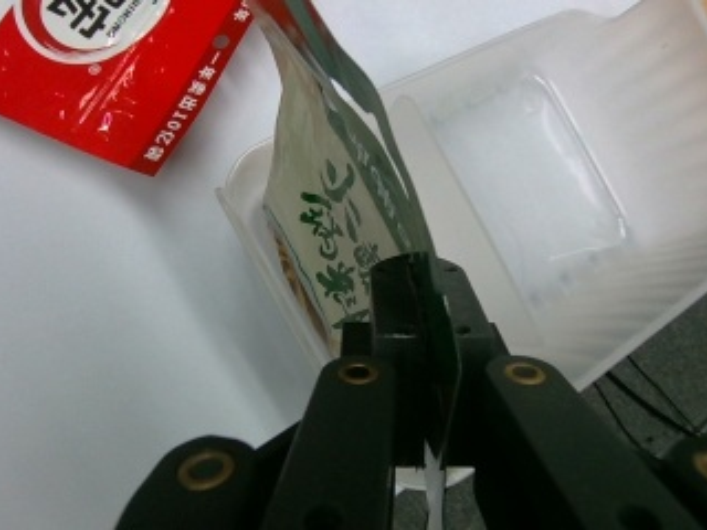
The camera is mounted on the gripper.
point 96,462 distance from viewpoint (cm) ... 21.4
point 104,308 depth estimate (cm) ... 22.3
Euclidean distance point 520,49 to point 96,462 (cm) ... 29.9
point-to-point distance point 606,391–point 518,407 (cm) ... 111.4
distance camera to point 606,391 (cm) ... 101.0
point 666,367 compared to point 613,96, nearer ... point 613,96
